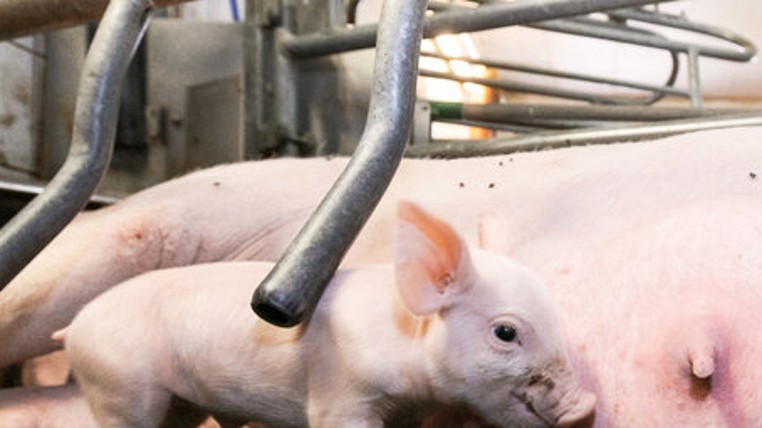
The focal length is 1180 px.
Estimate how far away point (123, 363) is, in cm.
71.5
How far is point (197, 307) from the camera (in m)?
0.720
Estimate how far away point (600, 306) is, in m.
0.747
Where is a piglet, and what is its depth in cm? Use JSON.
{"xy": [323, 375], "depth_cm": 68.2}
